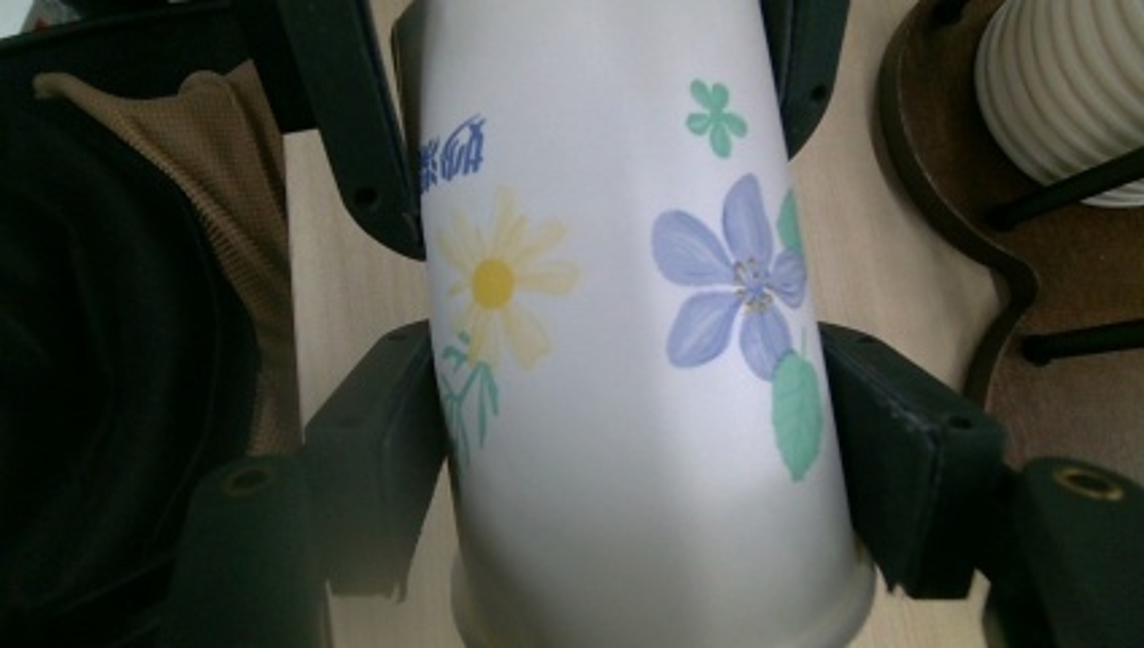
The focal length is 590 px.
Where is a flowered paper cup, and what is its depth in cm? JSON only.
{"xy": [654, 519], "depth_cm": 5.5}
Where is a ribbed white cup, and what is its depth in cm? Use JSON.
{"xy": [1059, 74], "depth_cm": 14.2}
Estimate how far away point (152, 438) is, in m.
0.209
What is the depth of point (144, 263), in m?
0.229
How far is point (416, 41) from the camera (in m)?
0.065
